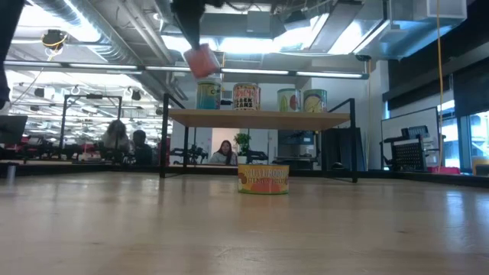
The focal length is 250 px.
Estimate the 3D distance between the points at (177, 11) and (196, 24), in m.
0.044
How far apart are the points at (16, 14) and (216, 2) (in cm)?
34.9
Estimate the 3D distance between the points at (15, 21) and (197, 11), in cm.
30.2
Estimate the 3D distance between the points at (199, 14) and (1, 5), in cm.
30.9
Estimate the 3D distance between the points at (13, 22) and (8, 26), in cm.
1.2
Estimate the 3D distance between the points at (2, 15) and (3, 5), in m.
0.016
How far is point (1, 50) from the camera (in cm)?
39.9
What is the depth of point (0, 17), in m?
0.384
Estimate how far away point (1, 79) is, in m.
0.393
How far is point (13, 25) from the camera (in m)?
0.412
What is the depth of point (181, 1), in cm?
47.3
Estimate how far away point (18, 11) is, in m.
0.416
